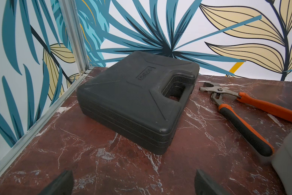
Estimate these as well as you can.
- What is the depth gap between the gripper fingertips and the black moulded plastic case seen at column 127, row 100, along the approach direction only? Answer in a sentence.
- Projected onto the approach axis, the distance from the fingertips to the black moulded plastic case seen at column 127, row 100 comes to 0.124 metres.
